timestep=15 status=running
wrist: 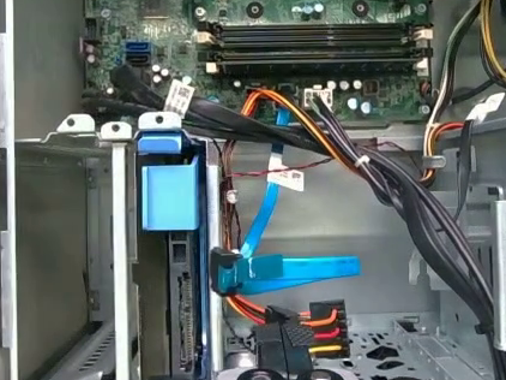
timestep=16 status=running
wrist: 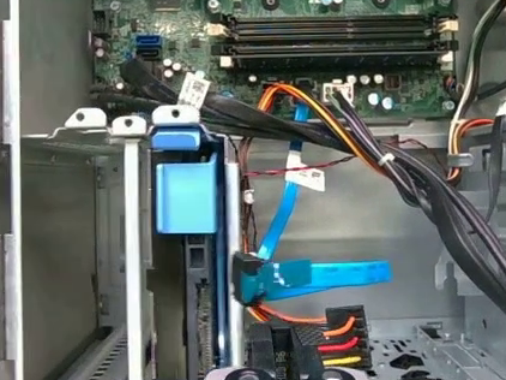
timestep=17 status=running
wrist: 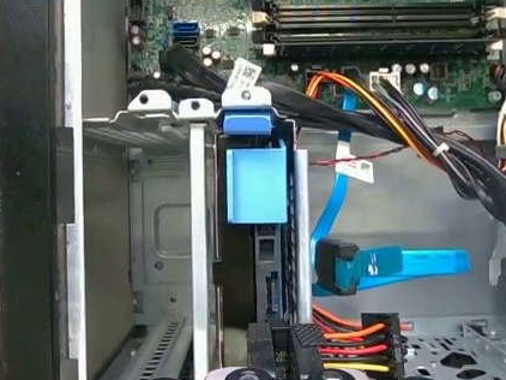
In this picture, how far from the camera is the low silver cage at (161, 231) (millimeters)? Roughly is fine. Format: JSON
{"value_mm": 323}
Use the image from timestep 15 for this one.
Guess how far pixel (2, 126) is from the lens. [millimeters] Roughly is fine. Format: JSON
{"value_mm": 181}
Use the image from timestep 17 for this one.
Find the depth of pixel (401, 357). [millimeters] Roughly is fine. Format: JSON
{"value_mm": 177}
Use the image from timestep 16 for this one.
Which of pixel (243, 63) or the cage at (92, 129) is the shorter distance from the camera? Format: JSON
{"value": "cage at (92, 129)"}
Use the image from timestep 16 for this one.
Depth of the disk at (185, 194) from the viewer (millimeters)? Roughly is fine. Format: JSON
{"value_mm": 178}
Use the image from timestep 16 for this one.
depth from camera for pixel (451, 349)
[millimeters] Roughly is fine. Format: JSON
{"value_mm": 306}
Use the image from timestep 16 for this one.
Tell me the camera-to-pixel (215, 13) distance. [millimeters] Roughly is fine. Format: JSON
{"value_mm": 295}
